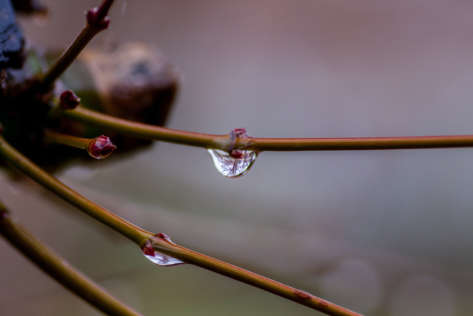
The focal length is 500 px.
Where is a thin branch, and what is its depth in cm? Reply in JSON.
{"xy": [83, 143], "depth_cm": 7.4}
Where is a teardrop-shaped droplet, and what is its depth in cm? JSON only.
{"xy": [232, 161], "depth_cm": 7.8}
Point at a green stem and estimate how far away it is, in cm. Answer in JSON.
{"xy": [65, 139], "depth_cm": 7.9}
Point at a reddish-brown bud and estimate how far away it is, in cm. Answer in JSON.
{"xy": [101, 147], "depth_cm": 7.0}
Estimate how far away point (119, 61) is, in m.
0.119
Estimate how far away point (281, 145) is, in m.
0.069
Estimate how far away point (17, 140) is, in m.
0.097
